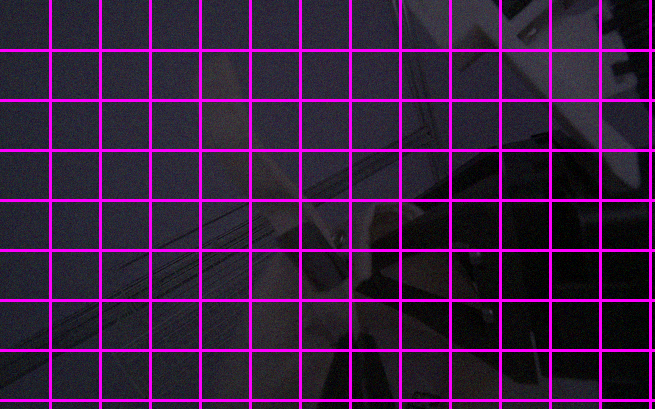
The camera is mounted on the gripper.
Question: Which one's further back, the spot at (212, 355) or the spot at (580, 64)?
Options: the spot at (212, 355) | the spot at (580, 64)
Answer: the spot at (212, 355)

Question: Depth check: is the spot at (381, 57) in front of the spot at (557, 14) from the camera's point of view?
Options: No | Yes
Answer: No

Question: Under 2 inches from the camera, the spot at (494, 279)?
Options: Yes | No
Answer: No

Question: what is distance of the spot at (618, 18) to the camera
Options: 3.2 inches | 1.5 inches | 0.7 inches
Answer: 3.2 inches

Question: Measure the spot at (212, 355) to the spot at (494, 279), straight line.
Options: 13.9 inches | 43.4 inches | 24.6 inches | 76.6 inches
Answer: 24.6 inches

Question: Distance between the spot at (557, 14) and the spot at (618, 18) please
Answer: 0.7 inches

